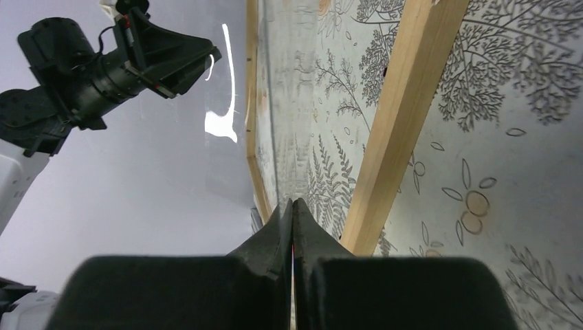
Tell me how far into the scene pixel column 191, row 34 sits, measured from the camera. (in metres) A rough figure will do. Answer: 0.57 m or so.
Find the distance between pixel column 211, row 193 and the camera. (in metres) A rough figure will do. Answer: Around 0.68 m.
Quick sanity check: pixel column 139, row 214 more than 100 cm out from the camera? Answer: No
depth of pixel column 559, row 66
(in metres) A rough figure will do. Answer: About 0.08 m.
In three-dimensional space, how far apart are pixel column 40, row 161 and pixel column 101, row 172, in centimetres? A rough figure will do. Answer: About 24 cm apart.
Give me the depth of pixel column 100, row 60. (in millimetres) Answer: Roughly 363 mm.
